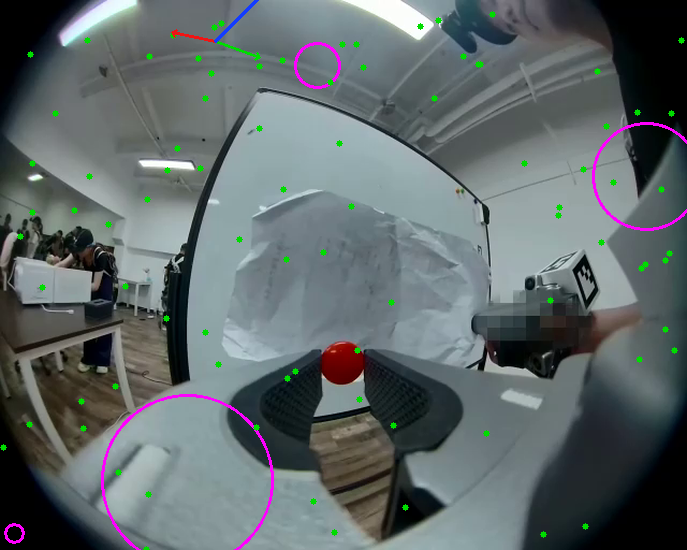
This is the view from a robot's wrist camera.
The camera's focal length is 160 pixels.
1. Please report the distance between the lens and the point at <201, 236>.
Roughly 25.7 centimetres.
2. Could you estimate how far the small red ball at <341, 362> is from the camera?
Roughly 10.0 centimetres.
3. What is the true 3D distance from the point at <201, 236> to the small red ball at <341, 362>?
Roughly 35.0 centimetres.
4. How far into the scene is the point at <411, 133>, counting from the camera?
Roughly 155.3 centimetres.
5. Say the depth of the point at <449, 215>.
Roughly 57.5 centimetres.
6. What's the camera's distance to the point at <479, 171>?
Roughly 131.9 centimetres.
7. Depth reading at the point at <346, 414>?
Roughly 33.0 centimetres.
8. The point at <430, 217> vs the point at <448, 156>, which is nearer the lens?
The point at <430, 217>.
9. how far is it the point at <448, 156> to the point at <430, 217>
Roughly 208.8 centimetres.
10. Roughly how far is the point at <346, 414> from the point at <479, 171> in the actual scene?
Roughly 234.3 centimetres.
